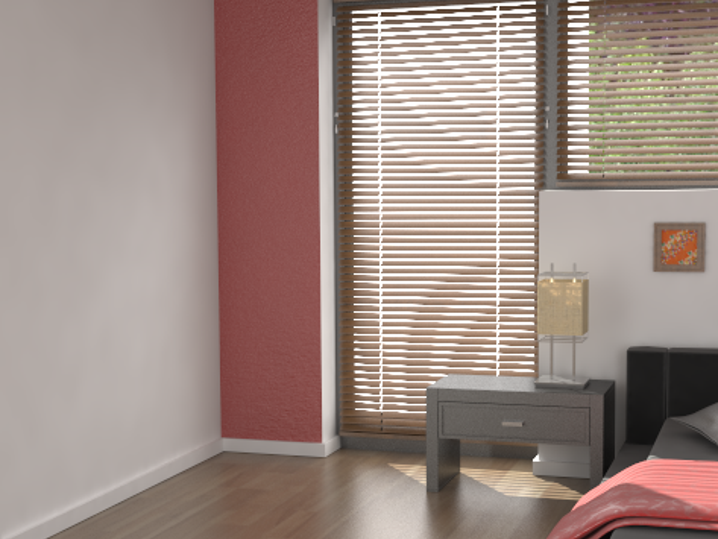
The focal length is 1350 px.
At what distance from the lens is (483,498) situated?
209 inches

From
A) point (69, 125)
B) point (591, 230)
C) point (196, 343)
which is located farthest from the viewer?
point (196, 343)

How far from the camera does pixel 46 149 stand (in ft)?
15.5

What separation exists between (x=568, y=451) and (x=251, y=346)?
1.52 m

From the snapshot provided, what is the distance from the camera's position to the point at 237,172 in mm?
6158

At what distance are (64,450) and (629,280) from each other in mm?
2376

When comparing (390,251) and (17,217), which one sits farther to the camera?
(390,251)

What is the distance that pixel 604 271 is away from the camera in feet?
18.4

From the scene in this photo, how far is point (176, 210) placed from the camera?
5773 mm

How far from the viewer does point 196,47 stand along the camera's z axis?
5955 mm

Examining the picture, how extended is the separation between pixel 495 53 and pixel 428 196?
0.69 metres

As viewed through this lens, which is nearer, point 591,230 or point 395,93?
point 591,230

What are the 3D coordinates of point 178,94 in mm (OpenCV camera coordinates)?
(-778, -750, 5779)

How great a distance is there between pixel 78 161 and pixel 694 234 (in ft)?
8.08

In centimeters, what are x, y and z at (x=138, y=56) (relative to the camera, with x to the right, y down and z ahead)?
(-89, -86, 541)

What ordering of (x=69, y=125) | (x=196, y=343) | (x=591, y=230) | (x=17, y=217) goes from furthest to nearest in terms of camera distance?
(x=196, y=343) > (x=591, y=230) > (x=69, y=125) > (x=17, y=217)

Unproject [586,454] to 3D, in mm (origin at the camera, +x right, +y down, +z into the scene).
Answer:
(953, 777, 5673)

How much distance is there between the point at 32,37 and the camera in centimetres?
463

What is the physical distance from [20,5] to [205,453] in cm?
233

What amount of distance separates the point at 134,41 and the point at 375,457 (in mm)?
2141

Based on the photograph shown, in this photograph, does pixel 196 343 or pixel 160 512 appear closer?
pixel 160 512

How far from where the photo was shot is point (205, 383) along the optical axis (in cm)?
609

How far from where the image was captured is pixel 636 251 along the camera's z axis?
556 centimetres
